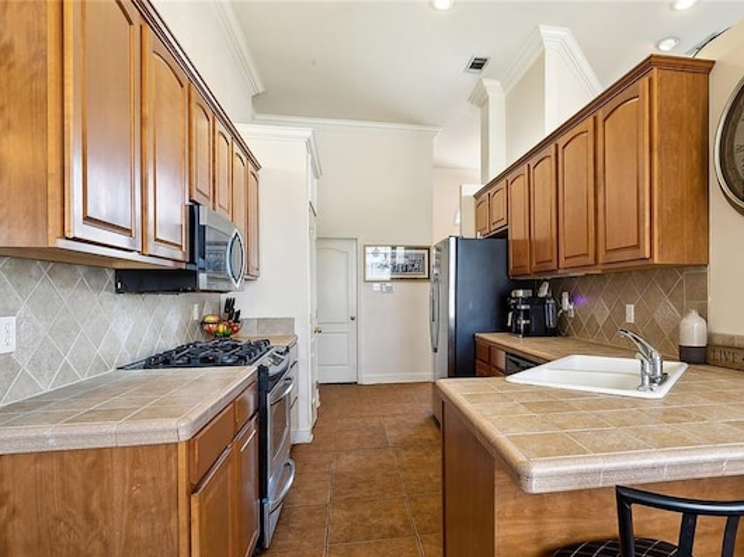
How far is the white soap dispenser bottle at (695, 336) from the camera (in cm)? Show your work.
Edge pixels: (693, 308), (693, 363)
Real size: about 25.8 cm
Size in pixels = 363 - 308 = 55 px
Focal length: about 440 px
Distance from the camera = focal length * real size / size in pixels = 440 * 25.8 / 55 = 206.4 cm
